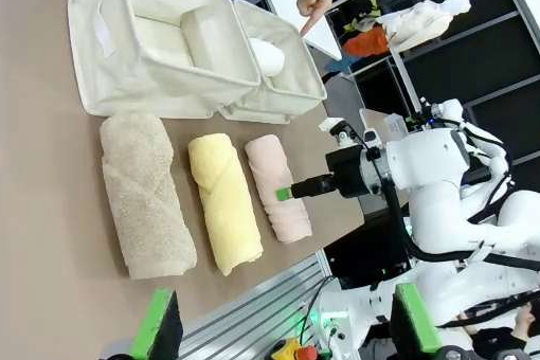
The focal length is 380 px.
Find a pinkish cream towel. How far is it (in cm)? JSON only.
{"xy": [287, 215], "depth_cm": 74.7}
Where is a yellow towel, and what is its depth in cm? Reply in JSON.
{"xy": [214, 162], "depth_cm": 58.6}
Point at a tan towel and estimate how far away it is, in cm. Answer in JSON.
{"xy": [156, 240], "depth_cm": 42.2}
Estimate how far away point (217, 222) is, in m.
0.57
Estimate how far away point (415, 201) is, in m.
0.63
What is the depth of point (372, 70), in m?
4.69
